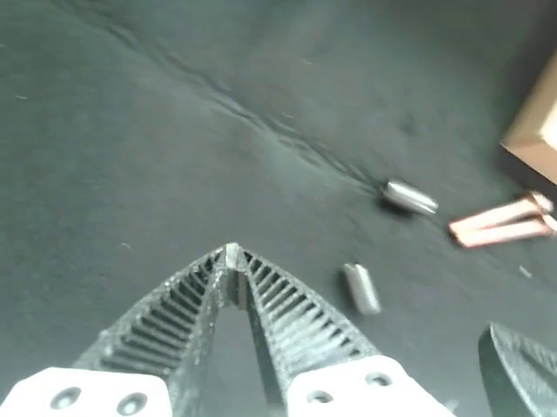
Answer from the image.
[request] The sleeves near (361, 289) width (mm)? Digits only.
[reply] 16
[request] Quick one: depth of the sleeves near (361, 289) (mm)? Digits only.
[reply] 269
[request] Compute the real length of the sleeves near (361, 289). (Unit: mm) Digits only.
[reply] 36
